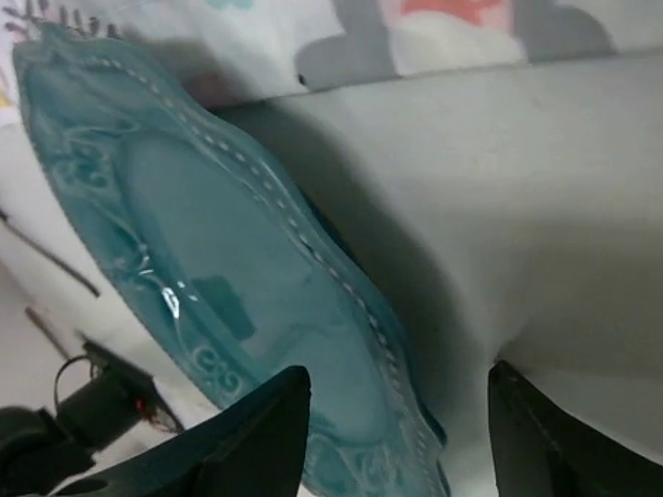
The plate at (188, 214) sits 0.195 m from the camera.
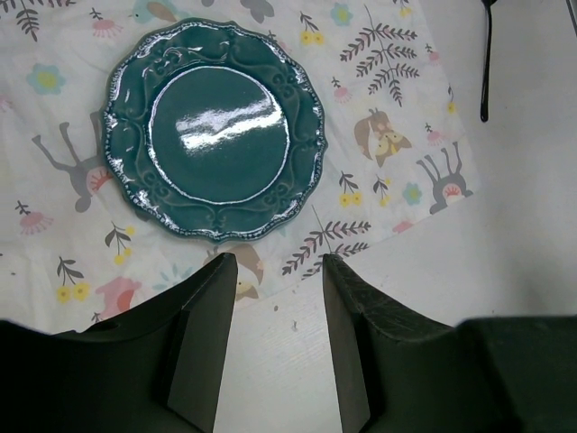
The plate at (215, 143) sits 0.333 m from the camera.
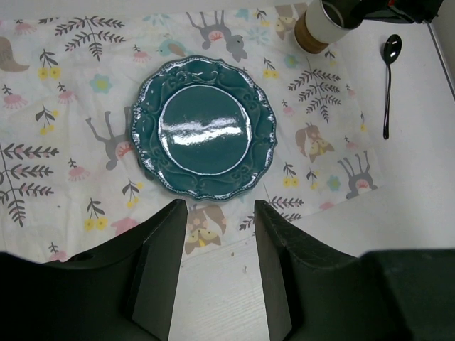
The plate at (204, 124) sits 0.393 m from the camera.
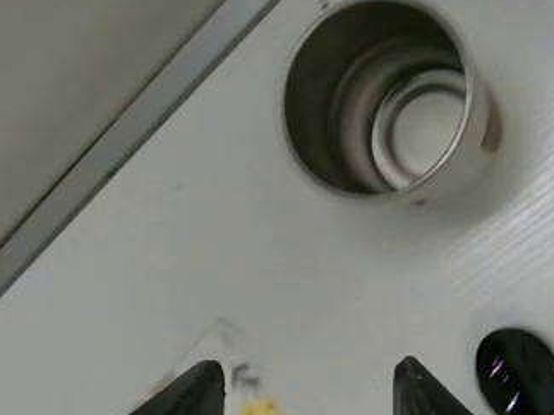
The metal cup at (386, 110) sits 0.321 m from the camera.
